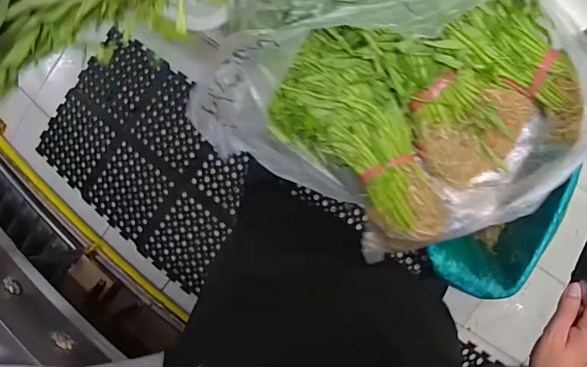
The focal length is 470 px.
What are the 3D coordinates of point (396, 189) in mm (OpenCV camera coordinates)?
(128, 10, 568)

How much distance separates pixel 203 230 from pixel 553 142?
1217 mm

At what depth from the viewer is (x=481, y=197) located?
58.9 cm

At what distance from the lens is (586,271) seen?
447 mm

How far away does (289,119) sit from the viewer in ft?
1.857

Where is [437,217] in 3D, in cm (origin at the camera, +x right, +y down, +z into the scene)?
(17.6, 4.7, 55.1)

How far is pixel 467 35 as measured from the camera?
1.877 feet

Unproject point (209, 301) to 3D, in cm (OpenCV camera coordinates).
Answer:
(-10.5, 15.6, 58.8)

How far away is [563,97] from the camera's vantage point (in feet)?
1.784

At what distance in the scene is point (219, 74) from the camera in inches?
20.36

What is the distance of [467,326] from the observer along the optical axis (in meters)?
1.456

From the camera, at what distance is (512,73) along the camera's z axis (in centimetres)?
56.7

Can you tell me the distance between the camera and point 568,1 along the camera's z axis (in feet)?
1.890
